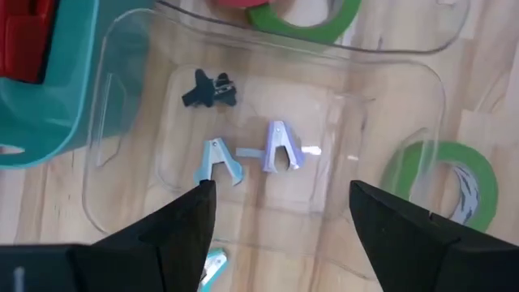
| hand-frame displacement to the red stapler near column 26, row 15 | 23.7 centimetres to the left / 9.1 centimetres up / 18.2 centimetres forward |
